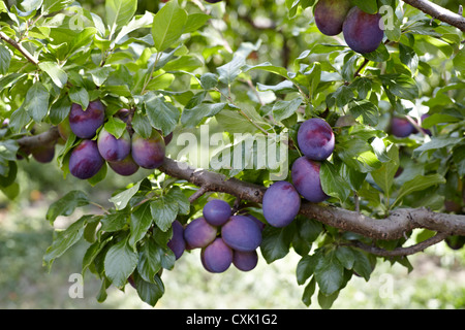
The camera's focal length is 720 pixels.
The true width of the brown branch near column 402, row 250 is 1.0 cm.
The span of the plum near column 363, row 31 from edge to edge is 4.7 cm.
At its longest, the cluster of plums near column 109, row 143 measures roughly 12.0 cm.
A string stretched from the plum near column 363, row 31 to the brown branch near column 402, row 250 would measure 28.5 cm.
